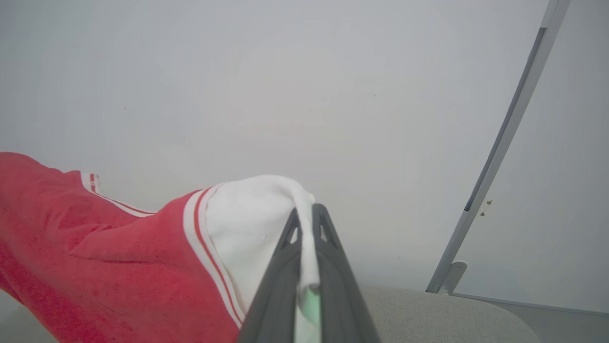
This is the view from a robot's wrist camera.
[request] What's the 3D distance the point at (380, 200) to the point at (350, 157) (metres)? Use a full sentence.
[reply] From the point at (380, 200) to the point at (350, 157) it is 0.13 metres.
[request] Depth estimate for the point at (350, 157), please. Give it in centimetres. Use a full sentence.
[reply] The depth of the point at (350, 157) is 50 centimetres.
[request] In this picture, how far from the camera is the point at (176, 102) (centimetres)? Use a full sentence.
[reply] The point at (176, 102) sits 50 centimetres from the camera.
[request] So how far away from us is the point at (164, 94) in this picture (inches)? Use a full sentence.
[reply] Seen from the camera, the point at (164, 94) lies at a depth of 19 inches.
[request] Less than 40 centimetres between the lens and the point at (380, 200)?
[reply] Nope
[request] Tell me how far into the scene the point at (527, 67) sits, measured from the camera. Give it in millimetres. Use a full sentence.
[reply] The depth of the point at (527, 67) is 381 millimetres.
